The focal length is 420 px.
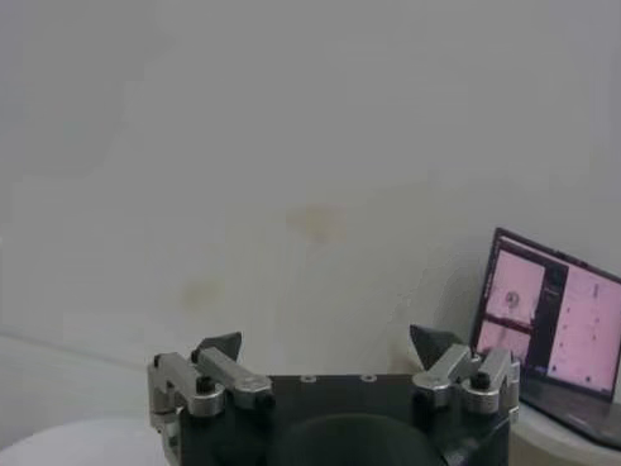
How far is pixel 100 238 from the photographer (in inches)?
26.11

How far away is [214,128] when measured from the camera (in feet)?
2.29

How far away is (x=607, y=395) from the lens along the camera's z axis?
808 mm

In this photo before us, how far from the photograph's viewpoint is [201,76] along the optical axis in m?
0.69

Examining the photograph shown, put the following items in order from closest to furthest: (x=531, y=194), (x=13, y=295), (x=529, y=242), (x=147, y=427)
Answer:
(x=147, y=427), (x=13, y=295), (x=529, y=242), (x=531, y=194)

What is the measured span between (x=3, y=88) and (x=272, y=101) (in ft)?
1.33

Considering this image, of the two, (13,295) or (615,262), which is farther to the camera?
(615,262)

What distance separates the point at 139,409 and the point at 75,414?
0.08 meters

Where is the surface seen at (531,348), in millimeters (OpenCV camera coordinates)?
(410, 214, 763)

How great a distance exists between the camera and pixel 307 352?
29.44 inches

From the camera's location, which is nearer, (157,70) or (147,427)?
(147,427)

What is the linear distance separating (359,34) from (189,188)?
41.4 centimetres

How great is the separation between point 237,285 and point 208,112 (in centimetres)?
29.5

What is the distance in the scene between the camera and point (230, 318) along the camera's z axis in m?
0.71

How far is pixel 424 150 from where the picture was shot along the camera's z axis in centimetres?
80.1

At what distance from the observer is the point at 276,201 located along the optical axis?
0.73m

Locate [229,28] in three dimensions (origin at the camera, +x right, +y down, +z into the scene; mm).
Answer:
(-134, -337, 690)

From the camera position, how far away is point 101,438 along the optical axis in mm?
412

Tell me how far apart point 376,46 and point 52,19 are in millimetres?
530

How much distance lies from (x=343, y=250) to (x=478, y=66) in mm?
457

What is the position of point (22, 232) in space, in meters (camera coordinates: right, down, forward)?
(-0.444, -0.001, 0.635)

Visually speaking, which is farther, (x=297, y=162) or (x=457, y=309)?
(x=457, y=309)

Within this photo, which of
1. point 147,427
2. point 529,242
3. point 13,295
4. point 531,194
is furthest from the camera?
point 531,194
